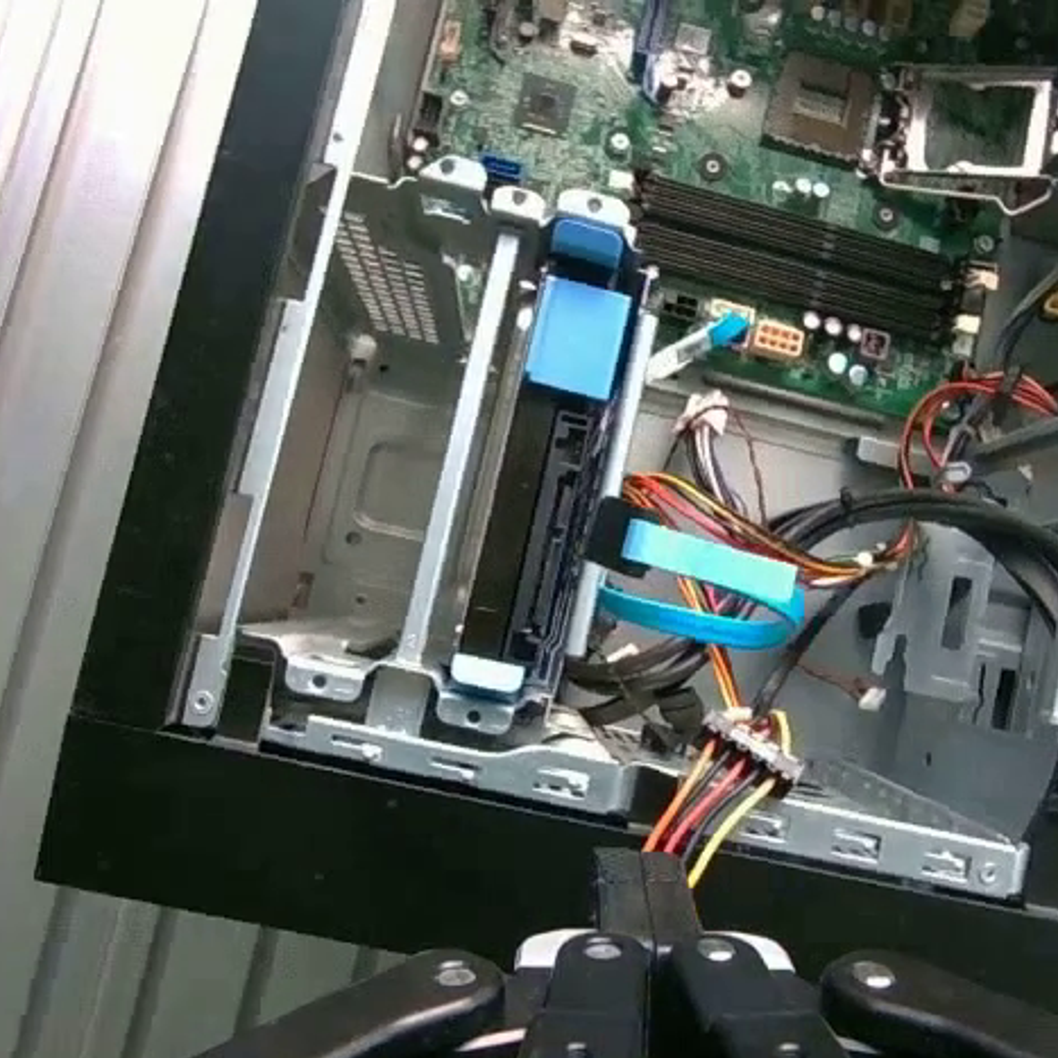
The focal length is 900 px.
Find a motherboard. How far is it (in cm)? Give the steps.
Location: (730, 118)
Edges: (423, 93), (1002, 222)
Size in pixels = √((1002 − 423)² + (222 − 93)²) = 593 px
Actual size ≈ 24.9 cm
Depth = focal length × actual size ÷ size in pixels = 900 × 24.9 ÷ 593 = 37.8 cm
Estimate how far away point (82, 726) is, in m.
0.188
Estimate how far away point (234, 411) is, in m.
0.195
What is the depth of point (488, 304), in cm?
22.3
